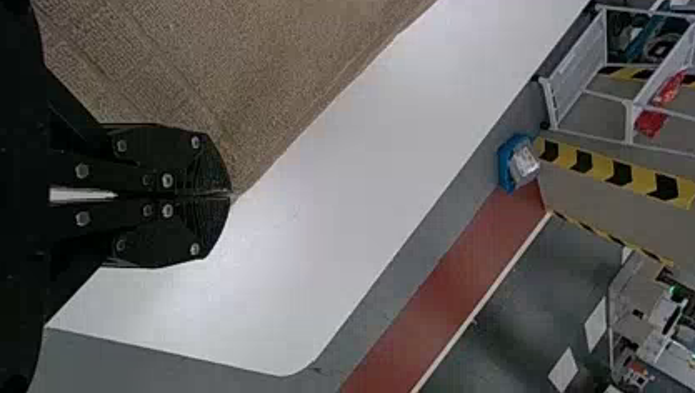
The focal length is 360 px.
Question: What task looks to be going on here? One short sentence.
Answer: The arm is positioned over a work surface by a brown textured sheet, but no specific task is clear.

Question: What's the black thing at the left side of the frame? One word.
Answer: Gripper

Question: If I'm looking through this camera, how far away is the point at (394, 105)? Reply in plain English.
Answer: Relative to the camera, the point at (394, 105) sits at a depth of 0.34 m.

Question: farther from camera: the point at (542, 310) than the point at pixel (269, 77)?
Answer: yes

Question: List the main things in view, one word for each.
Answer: gripper, table, sheet, tape, rack, floor

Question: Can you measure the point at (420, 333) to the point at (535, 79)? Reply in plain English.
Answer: Measured in 3D, the distance from the point at (420, 333) to the point at (535, 79) is 1.66 m.

